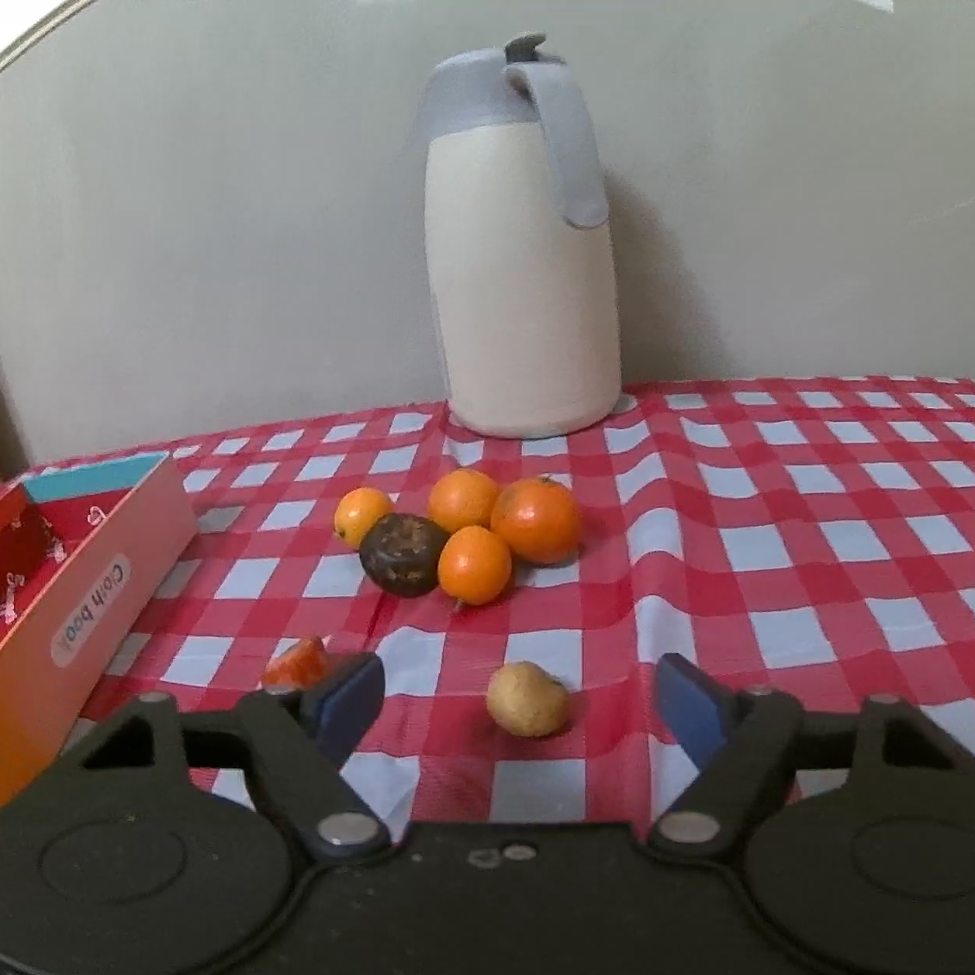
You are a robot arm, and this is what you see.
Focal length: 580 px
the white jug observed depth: 12.9 inches
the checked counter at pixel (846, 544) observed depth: 9.9 inches
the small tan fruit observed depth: 7.0 inches
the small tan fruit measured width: 1.2 inches
